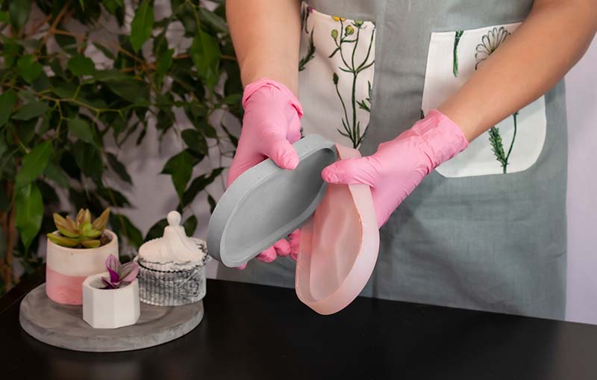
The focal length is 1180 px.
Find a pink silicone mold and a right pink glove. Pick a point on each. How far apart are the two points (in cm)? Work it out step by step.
Pink silicone mold: at (338, 247), depth: about 120.4 cm
Right pink glove: at (269, 141), depth: about 121.4 cm
Offset across the image: about 13.0 cm
Depth offset = 121.4 - 120.4 = 1.0 cm
Distance = sqrt(offset across the image^2 + depth offset^2) = sqrt(13.0^2 + 1.0^2) = 13.0 cm
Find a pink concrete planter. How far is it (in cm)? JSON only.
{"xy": [74, 269], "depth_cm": 131.5}
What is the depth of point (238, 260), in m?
1.206
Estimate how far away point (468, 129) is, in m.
1.282
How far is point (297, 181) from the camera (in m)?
1.223
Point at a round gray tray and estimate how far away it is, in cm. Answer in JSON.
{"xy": [104, 339], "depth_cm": 122.1}
